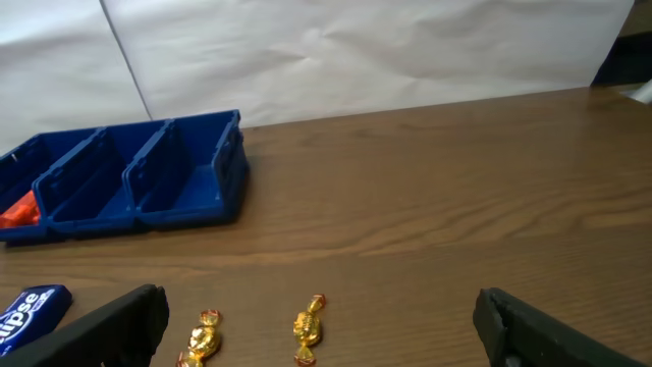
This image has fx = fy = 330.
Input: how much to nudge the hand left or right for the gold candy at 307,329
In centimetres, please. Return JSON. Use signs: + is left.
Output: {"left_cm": 1.5}
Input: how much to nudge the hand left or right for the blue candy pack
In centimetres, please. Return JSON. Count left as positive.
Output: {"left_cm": 24.4}
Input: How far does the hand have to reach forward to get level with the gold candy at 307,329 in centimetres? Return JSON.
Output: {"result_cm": 10.0}
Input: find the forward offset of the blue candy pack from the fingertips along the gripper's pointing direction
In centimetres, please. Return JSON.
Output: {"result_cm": 11.1}
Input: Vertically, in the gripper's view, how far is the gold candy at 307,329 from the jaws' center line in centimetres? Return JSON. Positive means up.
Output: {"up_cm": -14.5}
